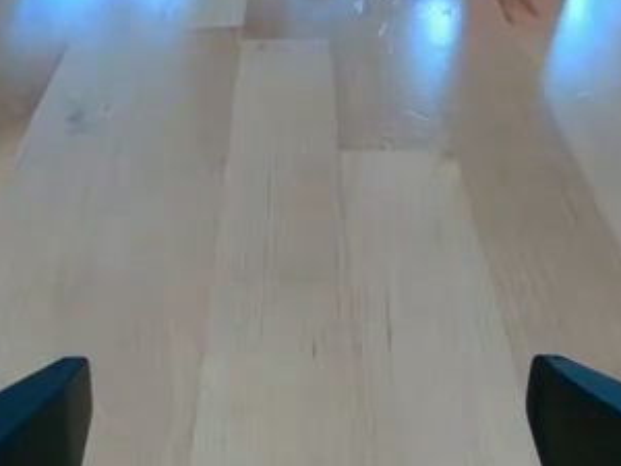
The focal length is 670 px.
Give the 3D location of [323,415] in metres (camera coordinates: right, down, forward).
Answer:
(0.003, 0.052, 0.192)

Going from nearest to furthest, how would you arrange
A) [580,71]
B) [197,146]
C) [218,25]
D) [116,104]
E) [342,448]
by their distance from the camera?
1. [342,448]
2. [197,146]
3. [116,104]
4. [580,71]
5. [218,25]

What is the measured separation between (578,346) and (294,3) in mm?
258

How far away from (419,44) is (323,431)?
0.231 meters

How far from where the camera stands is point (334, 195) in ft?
0.867

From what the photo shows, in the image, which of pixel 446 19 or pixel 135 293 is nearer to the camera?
pixel 135 293

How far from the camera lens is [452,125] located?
301mm

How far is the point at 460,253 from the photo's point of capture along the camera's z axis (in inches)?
9.55

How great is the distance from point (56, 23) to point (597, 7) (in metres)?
0.298

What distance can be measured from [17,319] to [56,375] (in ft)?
0.443

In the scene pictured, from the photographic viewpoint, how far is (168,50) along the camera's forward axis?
34.7 centimetres

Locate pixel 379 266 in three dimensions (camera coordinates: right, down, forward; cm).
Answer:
(2.3, 1.2, 23.7)

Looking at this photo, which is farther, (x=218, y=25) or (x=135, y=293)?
(x=218, y=25)

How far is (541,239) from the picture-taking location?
249 mm

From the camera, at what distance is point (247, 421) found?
0.189 meters

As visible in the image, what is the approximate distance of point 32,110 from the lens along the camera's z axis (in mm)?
304

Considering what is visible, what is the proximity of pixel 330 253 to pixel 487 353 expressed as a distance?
2.49 inches

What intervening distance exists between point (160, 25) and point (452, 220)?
0.682 feet

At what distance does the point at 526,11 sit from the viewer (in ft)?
1.259

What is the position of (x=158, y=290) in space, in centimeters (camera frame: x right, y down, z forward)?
(-5.2, 2.0, 22.4)

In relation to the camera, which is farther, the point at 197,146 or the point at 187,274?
the point at 197,146

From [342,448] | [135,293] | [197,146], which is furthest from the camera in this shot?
[197,146]

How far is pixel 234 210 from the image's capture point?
0.841 feet
